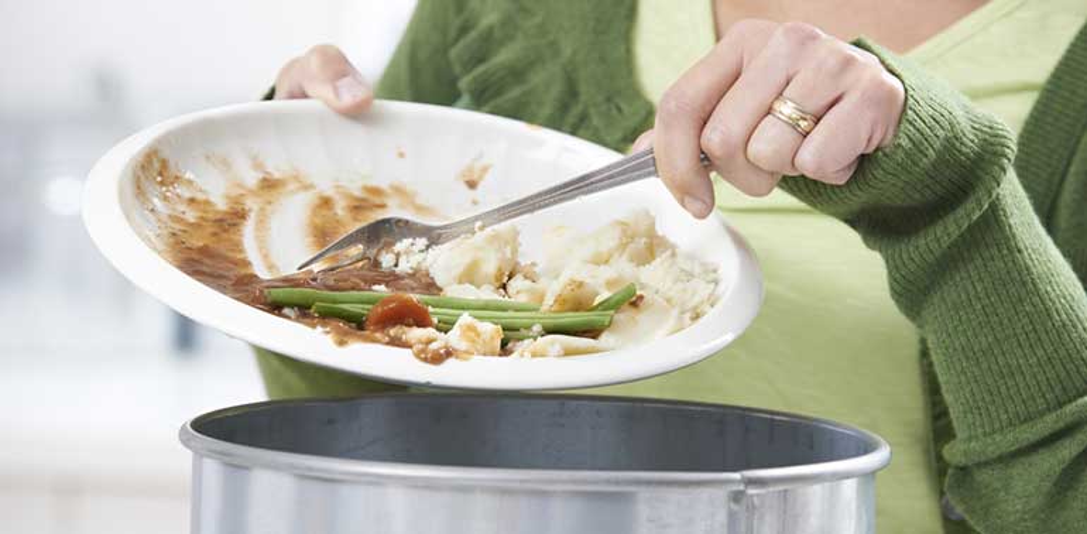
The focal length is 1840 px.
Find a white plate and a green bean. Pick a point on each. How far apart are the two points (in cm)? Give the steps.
White plate: pixel (434, 174), depth: about 79.8 cm
Green bean: pixel (489, 317), depth: about 66.7 cm
Difference in the image plane: about 6.4 cm
Depth difference = 79.8 - 66.7 = 13.1 cm
Straight-line distance = sqrt(difference in the image plane^2 + depth difference^2) = sqrt(6.4^2 + 13.1^2) = 14.6 cm
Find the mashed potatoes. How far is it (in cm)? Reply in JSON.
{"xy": [580, 281], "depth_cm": 68.3}
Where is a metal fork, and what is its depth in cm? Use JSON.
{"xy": [490, 216], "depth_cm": 75.0}
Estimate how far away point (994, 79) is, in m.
0.847
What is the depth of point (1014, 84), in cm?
84.5
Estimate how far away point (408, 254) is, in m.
0.741
